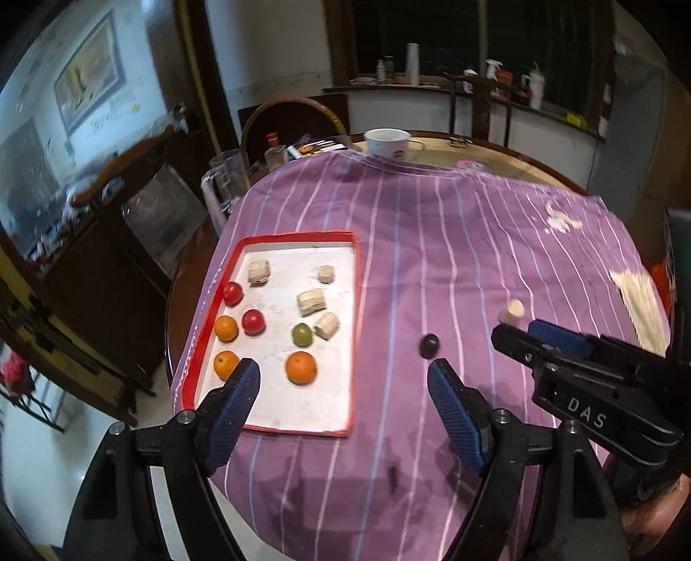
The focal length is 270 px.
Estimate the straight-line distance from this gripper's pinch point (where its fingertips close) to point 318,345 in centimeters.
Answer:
19.7

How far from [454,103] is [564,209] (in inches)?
41.69

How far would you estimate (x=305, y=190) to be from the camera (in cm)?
50.3

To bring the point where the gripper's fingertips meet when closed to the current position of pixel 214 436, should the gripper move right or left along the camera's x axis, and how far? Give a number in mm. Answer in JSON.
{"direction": "left", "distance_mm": 42}

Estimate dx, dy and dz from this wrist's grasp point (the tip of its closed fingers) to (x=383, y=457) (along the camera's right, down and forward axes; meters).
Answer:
(0.040, 0.136, 0.101)

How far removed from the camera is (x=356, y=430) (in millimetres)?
254

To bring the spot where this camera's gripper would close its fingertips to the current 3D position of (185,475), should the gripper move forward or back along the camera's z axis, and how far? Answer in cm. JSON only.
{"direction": "back", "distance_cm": 8.1}

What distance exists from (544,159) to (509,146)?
28.8 cm

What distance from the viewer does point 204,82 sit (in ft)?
3.596

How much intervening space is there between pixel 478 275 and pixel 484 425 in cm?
34.0

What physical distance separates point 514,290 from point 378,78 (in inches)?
62.46

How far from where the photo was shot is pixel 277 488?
0.709 feet

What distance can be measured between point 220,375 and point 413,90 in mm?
1698

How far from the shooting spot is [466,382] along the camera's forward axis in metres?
0.271

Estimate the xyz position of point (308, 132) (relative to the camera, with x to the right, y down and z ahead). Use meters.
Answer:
(-0.241, -1.065, 1.557)

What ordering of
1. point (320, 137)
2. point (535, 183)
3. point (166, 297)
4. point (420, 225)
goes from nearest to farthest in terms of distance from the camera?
1. point (420, 225)
2. point (535, 183)
3. point (166, 297)
4. point (320, 137)

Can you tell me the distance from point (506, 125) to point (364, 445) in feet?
5.648

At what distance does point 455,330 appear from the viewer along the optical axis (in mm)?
317

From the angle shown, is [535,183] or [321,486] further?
[535,183]

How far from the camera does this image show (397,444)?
0.239m

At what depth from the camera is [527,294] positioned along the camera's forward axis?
0.333 m

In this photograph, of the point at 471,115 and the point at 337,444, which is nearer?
the point at 337,444

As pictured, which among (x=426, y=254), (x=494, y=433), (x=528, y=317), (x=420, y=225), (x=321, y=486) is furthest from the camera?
(x=420, y=225)

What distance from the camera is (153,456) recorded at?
0.056 meters

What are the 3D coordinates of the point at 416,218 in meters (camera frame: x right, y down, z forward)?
(0.134, -0.132, 0.464)

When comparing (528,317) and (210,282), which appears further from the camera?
(210,282)

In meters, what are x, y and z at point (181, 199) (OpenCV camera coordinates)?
(-0.502, -0.282, 0.675)
